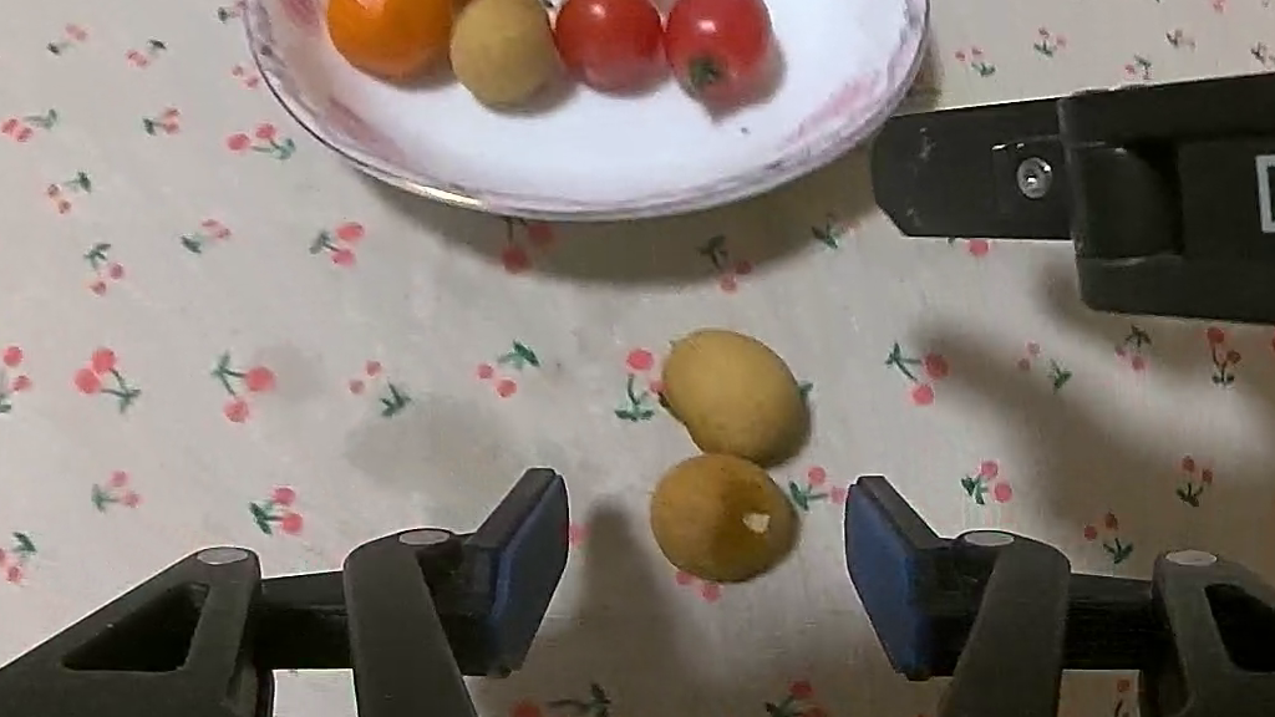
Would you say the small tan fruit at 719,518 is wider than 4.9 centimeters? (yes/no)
No
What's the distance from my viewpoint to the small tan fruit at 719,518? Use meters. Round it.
Roughly 0.18 meters
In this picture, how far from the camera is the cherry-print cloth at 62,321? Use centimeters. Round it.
Roughly 19 centimeters
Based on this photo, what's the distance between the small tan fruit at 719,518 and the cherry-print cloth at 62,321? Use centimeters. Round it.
Roughly 17 centimeters
